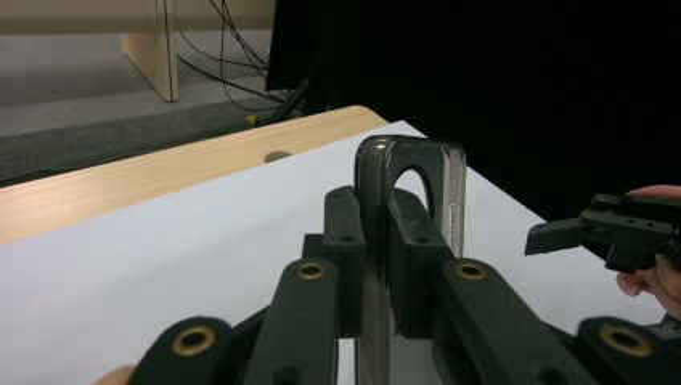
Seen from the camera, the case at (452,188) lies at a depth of 0.129 m.
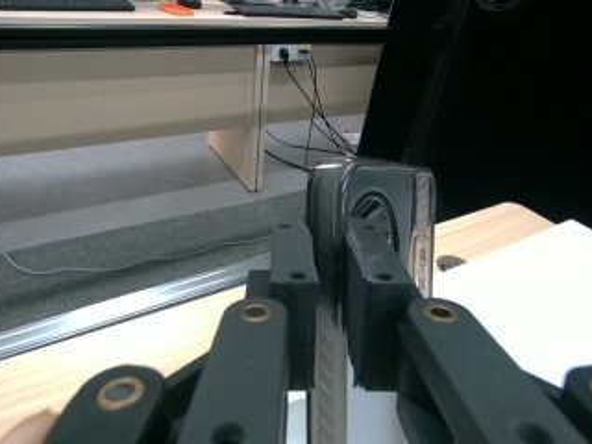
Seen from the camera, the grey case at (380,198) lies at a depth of 0.126 m.
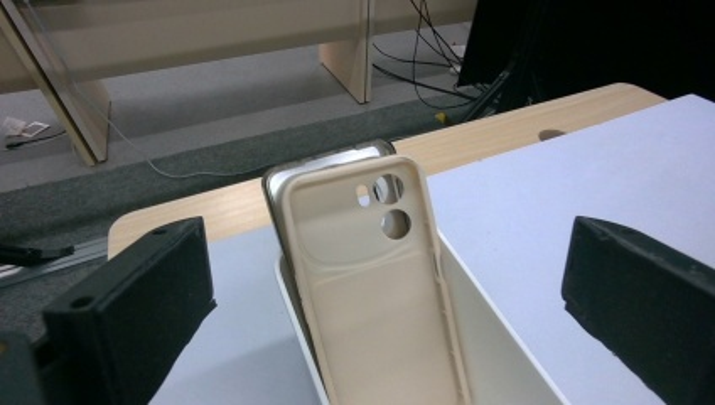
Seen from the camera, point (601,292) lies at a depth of 0.080 m.
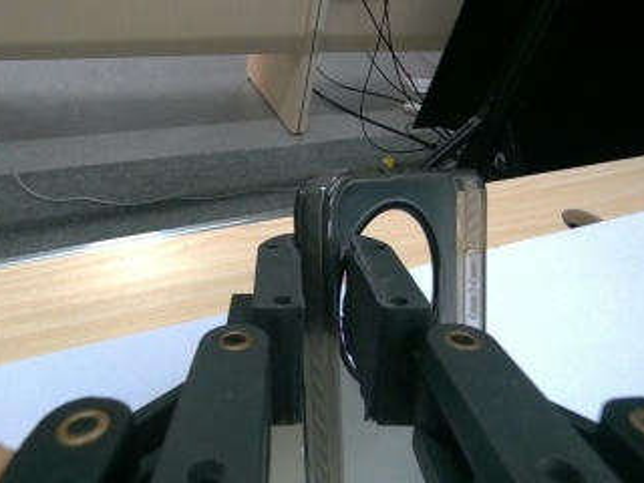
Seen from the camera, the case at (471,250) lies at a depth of 0.127 m.
